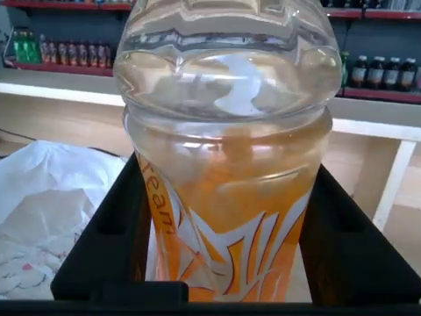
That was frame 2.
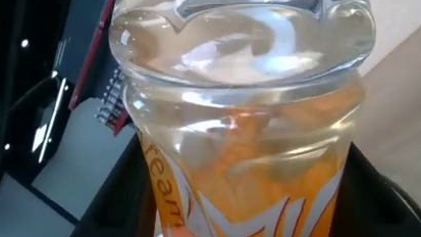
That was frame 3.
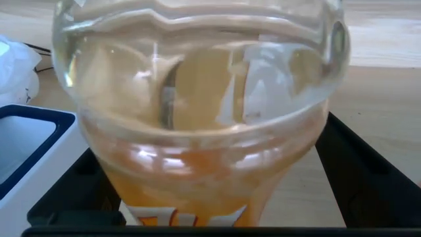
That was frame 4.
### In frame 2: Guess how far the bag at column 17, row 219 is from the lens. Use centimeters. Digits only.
42.3

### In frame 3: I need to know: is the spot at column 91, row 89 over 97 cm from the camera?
Yep.

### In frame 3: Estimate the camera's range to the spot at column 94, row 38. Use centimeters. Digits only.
215.1

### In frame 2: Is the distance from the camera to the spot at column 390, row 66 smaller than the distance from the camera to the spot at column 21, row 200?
Nope.

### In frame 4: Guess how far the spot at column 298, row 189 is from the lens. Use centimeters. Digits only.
21.7

